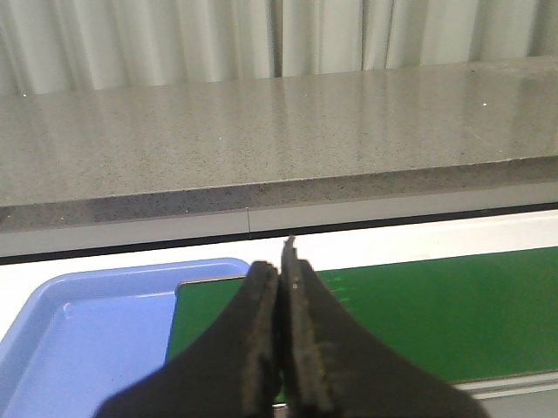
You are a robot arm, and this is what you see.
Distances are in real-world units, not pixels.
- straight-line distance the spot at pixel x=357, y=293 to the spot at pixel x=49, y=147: 62 cm.
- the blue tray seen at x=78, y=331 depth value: 49 cm.
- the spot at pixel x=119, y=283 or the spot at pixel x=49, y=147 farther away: The spot at pixel x=49, y=147.
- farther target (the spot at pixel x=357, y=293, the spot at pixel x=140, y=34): The spot at pixel x=140, y=34.
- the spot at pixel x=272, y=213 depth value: 62 cm.
